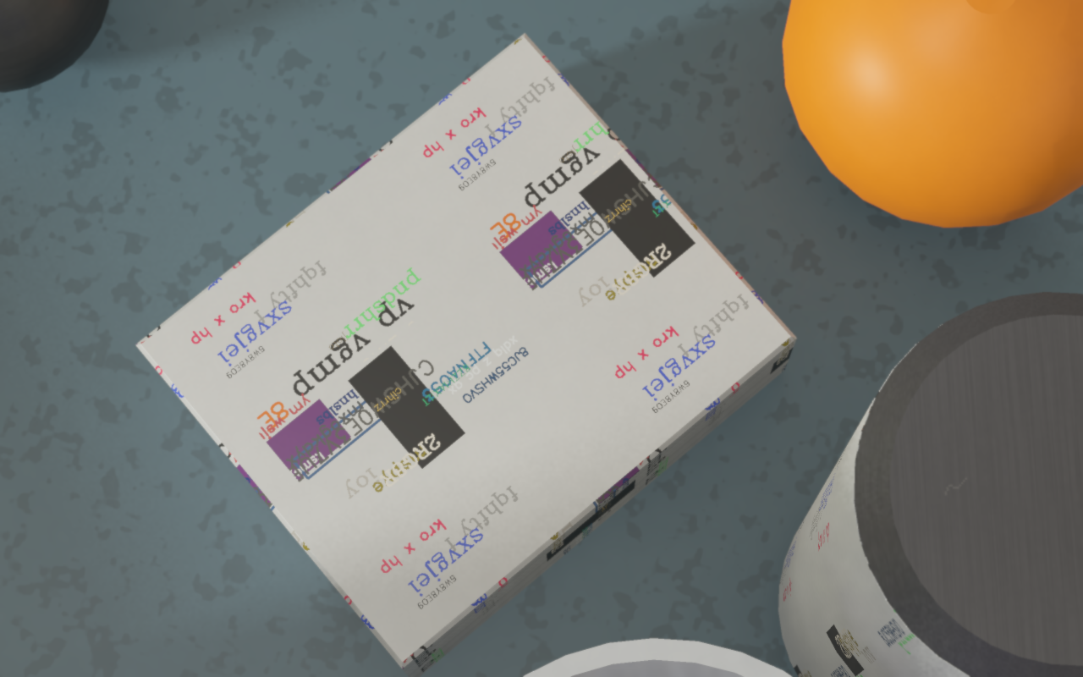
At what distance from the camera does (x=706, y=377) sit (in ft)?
1.363

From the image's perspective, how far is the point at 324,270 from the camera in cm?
42.1

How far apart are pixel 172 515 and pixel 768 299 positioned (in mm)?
118

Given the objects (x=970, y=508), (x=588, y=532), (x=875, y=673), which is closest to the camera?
(x=970, y=508)

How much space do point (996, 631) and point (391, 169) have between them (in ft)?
0.542

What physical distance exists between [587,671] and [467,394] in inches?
3.51

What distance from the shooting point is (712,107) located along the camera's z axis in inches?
17.94

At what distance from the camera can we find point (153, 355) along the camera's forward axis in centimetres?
41.8

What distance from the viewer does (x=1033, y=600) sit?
300mm

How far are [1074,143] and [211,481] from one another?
0.166 metres

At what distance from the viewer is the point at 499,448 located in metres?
0.413

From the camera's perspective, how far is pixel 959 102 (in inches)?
15.69

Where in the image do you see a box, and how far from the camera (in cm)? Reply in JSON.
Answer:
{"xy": [470, 354], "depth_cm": 41.7}

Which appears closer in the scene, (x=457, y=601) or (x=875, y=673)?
(x=875, y=673)

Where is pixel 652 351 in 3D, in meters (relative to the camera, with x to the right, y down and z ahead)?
(0.019, 0.002, 0.417)

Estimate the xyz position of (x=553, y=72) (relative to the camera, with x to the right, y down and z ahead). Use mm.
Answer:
(2, -48, 429)

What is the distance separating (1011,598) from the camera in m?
0.300

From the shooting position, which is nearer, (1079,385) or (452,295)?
(1079,385)
